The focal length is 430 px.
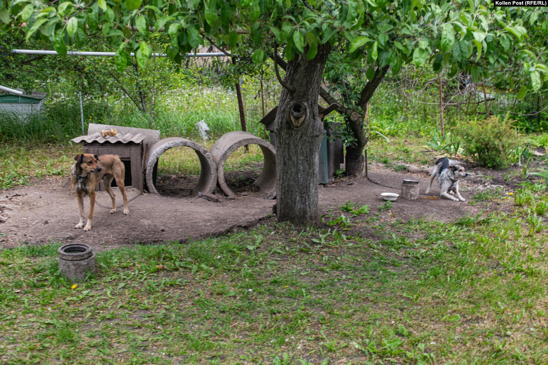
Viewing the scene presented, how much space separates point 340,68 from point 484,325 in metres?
4.42

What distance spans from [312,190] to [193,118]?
7617 mm

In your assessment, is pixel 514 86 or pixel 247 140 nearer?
pixel 514 86

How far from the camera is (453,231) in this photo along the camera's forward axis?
5273 mm

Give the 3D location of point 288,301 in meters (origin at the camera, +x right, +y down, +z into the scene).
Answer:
(0.12, 1.01, 3.62)

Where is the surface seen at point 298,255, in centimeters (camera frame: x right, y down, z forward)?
(26, 77, 446)

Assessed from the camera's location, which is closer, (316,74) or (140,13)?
(140,13)

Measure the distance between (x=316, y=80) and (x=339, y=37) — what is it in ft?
5.51

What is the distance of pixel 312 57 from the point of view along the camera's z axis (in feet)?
9.26

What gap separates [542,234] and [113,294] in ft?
16.5

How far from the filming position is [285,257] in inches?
175

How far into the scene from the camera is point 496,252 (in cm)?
466

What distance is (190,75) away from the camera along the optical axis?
12.5m

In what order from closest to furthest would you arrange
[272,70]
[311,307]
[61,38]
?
[61,38] → [311,307] → [272,70]

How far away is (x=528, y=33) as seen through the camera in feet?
11.8

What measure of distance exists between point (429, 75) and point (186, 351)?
435 inches

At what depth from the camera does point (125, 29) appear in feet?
9.19

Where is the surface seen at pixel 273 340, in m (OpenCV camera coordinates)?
(-0.01, 1.16, 3.12)

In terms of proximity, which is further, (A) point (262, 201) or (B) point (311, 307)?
(A) point (262, 201)

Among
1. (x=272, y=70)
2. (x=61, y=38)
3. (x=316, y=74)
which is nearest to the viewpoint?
(x=61, y=38)

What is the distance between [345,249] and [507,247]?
1858mm

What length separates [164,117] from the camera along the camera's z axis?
37.3ft

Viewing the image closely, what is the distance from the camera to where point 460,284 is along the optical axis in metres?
3.95
